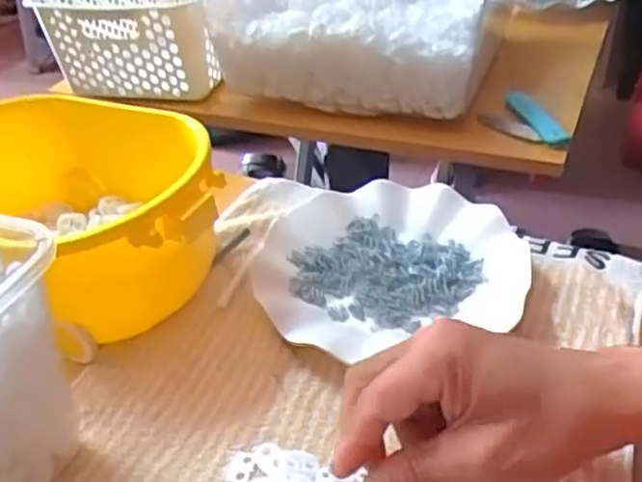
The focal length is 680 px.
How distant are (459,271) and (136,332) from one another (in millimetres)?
221

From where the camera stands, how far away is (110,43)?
2.354ft

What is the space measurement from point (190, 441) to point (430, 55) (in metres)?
0.401

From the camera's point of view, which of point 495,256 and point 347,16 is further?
point 347,16

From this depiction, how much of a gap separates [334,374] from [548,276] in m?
0.174

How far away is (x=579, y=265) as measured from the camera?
1.575 feet

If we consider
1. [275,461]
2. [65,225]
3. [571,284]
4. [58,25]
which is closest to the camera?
[275,461]

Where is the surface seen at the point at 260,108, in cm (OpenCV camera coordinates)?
(-6.3, -13.8, 70.6)

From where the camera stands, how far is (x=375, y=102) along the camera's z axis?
668 mm

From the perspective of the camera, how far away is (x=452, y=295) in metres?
0.457

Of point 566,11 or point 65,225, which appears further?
point 566,11

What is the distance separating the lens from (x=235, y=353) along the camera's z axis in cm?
44.1

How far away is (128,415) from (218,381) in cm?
5.6

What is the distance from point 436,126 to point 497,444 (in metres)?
0.419

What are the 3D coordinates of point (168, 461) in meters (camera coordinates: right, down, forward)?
(-0.085, 0.122, 0.377)

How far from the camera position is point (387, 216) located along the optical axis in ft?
1.705

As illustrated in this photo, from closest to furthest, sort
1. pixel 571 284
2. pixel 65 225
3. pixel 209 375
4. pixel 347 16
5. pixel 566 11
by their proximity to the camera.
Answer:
pixel 209 375
pixel 571 284
pixel 65 225
pixel 347 16
pixel 566 11

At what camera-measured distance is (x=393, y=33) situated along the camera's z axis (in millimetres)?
616

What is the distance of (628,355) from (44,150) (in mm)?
454

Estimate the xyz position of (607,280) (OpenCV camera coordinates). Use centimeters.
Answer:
(19.7, 2.7, 46.7)

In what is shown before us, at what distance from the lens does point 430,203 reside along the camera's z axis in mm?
531

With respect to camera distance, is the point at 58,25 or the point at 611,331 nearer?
the point at 611,331

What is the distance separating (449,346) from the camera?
11.69 inches
